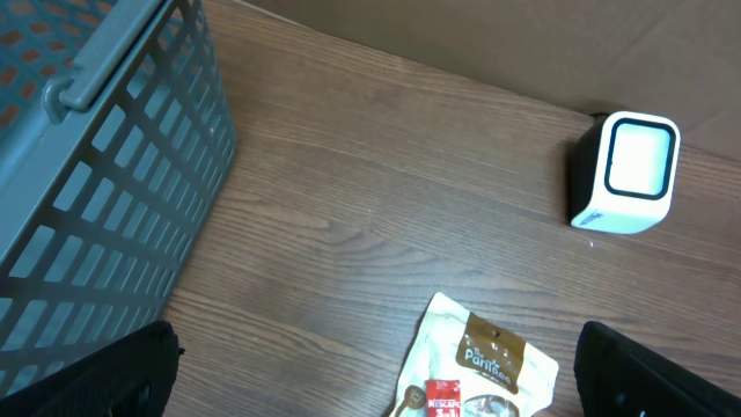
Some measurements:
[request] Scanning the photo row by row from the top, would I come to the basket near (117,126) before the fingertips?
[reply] Yes.
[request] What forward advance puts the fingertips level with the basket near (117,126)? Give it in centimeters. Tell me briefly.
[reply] 14.1cm along the approach axis.
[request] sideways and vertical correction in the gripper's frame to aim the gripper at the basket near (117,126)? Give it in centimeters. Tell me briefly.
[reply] It's 14.5cm left and 2.1cm up.
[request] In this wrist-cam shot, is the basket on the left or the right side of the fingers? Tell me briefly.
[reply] Looks like left.
